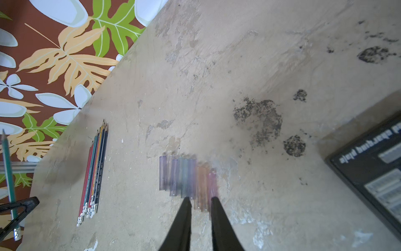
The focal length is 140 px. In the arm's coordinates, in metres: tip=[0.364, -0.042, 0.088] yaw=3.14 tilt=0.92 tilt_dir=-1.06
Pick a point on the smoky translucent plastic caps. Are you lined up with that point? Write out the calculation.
Smoky translucent plastic caps: at (185, 174)
Going straight down, the gripper lands at: (238, 192)
Error right in the image ~ -0.072 m
Error up in the image ~ 0.017 m
Image right, in the arm's axes = (cos(yaw), sin(yaw)) = (cos(3.14), sin(3.14)) = (-1.000, 0.002)
Image up, in the arm's axes = (-sin(yaw), cos(yaw)) = (-0.002, -1.000)
Move = error right * image right + error up * image up = -0.072 * (-1.000, 0.002) + 0.017 * (-0.002, -1.000) = (0.072, -0.017) m
New position = tip + move = (0.364, -0.042) + (0.072, -0.017) = (0.436, -0.059) m
Distance to move = sqrt(0.072**2 + (-0.017)**2) = 0.074 m
Lined up (within 0.02 m)? 0.074 >= 0.02, so no
